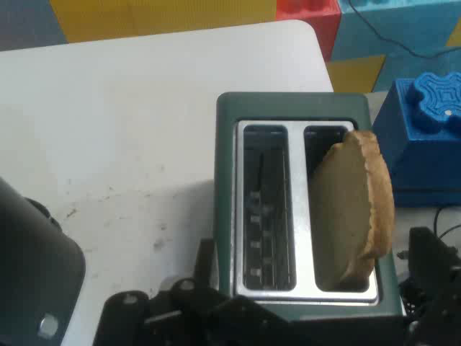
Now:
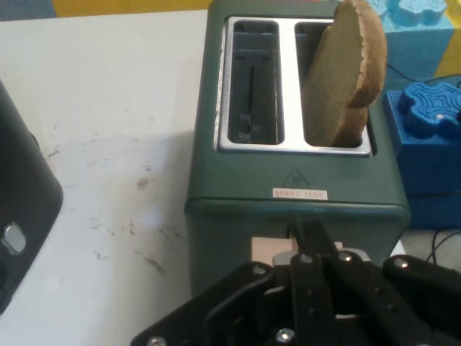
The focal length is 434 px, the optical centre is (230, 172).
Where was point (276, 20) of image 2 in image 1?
[285, 124]
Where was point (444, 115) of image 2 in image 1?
[452, 111]
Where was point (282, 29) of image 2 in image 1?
[291, 134]
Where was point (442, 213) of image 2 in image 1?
[445, 194]
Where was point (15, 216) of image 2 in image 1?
[46, 308]
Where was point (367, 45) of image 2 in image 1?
[375, 212]
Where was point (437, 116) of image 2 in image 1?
[445, 112]
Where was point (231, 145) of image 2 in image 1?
[247, 294]
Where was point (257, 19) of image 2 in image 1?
[267, 123]
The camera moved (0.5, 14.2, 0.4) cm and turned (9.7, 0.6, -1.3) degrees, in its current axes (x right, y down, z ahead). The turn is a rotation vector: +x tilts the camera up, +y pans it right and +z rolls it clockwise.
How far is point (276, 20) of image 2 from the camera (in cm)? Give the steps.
Match in image 1: (285, 124)
Lens distortion: small
Corrected for the turn = (285, 124) rotated by (-9.7, -0.6, 1.3) degrees = (280, 199)
Shift in y = 199 − 20 = 179 px
Pixels from centre = 199 − 172 = 27 px
Depth = (focal length × move down − pixels from centre × move ahead) / shift = (434 × 14.2 − 27 × 0.4) / 179 = (6162.8 − 10.8) / 179 = 6152 / 179 = 34.4 cm
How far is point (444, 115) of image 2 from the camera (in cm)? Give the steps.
Match in image 1: (452, 111)
Lens distortion: small
Corrected for the turn = (452, 111) rotated by (-9.7, -0.6, 1.3) degrees = (445, 190)
Shift in y = 190 − 115 = 75 px
Pixels from centre = 190 − 172 = 18 px
Depth = (focal length × move down − pixels from centre × move ahead) / shift = (434 × 14.2 − 18 × 0.4) / 75 = (6162.8 − 7.2) / 75 = 6155.6 / 75 = 82.1 cm
